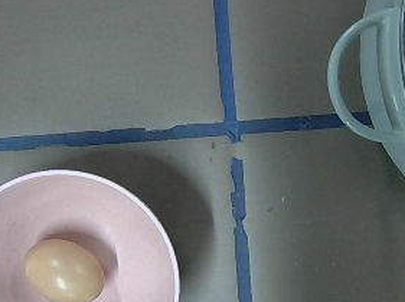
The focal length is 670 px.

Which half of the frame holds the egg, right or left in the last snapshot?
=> Left
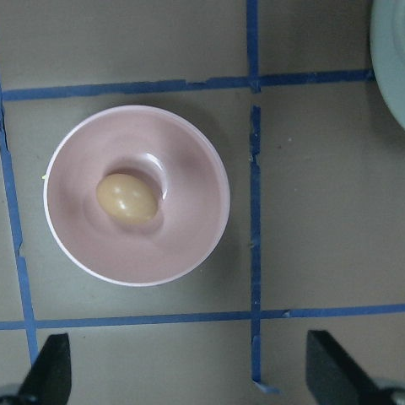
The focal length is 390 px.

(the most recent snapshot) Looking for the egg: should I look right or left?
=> Left
